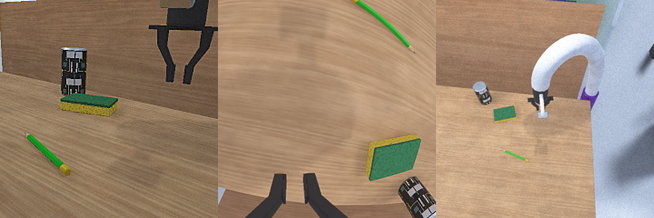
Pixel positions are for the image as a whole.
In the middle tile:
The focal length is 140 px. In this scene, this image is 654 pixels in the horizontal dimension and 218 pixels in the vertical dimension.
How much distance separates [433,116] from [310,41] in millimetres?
278

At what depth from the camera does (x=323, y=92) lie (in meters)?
0.194

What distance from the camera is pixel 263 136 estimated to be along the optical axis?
19.1cm

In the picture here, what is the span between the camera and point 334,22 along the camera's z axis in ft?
0.566

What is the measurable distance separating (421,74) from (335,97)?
17.1cm

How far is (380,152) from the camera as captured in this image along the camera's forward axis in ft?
0.698

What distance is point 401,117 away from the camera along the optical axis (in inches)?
9.19

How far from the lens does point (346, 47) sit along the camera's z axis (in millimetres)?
184

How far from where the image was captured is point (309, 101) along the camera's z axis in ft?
0.633

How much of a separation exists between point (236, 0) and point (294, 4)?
81mm

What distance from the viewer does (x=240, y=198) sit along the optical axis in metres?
0.490

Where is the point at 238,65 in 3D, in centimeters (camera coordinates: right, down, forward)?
(-11.1, -6.4, 15.9)

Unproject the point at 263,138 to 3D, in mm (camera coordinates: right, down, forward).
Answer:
(-93, 43, 192)

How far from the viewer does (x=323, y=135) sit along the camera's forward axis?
8.29 inches

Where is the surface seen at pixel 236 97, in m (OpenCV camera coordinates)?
(-0.121, -0.021, 0.168)
